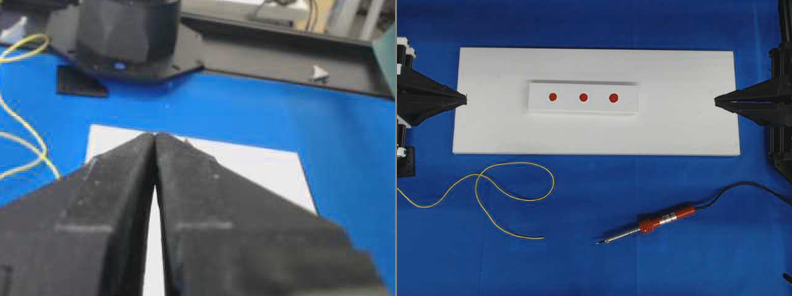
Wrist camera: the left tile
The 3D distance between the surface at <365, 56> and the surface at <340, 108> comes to 20.5 centimeters.
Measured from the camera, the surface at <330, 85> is 89.1 centimeters away.
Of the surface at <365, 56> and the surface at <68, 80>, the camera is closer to the surface at <68, 80>.
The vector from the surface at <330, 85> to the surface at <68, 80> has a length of 35.3 centimeters.
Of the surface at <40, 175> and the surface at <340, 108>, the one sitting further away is the surface at <340, 108>.
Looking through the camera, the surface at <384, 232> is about 63.9 centimeters away.
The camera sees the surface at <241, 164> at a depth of 68.5 centimeters.
